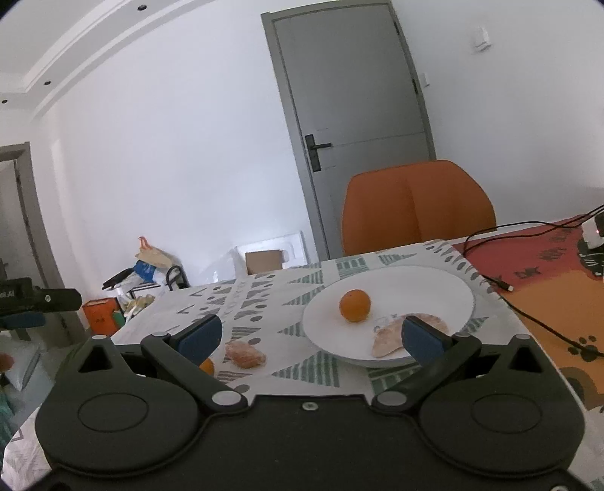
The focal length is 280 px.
> How wide is the small orange fruit at column 355, row 304 where the fingers would close on it? Answer in cm. Format: JSON
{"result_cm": 3.9}
> Tell me the distance from the viewpoint to the white plate at column 397, row 290. Answer in cm. Format: JSON
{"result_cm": 37.7}
